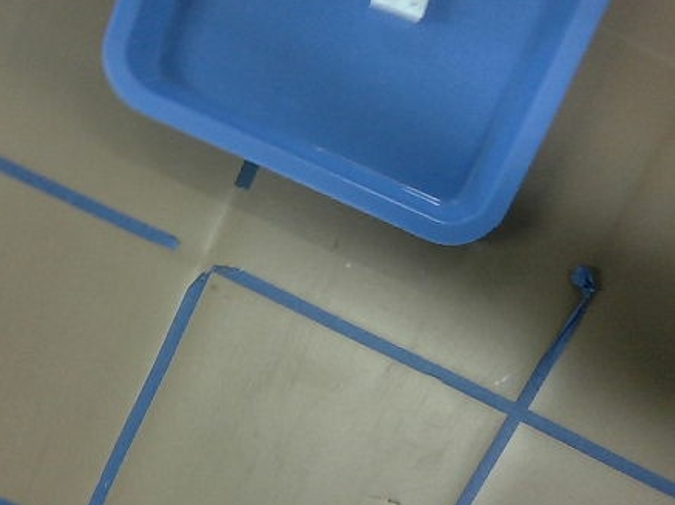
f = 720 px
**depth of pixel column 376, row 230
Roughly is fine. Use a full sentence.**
The distance from the camera to pixel column 376, row 230 is 0.48 metres.

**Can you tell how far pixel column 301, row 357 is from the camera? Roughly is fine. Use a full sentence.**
The estimated depth of pixel column 301, row 357 from the camera is 0.50 metres.

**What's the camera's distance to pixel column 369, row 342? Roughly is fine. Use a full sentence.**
From the viewpoint of this photo, pixel column 369, row 342 is 0.49 metres away.

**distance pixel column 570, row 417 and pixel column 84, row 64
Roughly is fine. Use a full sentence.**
Between pixel column 570, row 417 and pixel column 84, row 64, the distance is 0.41 metres.

